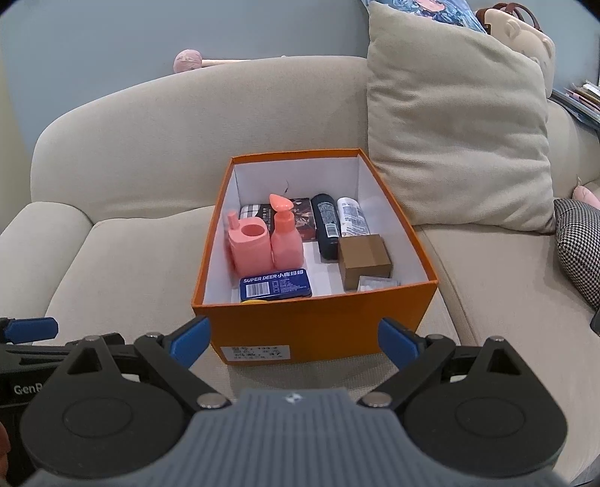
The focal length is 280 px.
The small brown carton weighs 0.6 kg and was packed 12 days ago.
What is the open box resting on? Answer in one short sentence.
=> It is resting on the seat of a light beige sofa.
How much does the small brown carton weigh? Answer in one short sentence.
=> The small brown carton weighs 0.6 kg.
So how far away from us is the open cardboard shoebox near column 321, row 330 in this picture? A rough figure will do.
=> 23 centimeters
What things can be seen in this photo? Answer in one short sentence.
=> An open orange box holds a pink spray bottle, a pink container with a handle, a black bottle, a white bottle and some small boxes, with cushions nearby and gripper jaws in front.
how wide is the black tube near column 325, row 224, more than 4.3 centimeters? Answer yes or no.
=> no
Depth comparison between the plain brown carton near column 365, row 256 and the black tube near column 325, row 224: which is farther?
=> the black tube
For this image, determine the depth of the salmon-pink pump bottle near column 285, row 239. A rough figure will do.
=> 34 centimeters
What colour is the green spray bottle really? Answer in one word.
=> Pink.
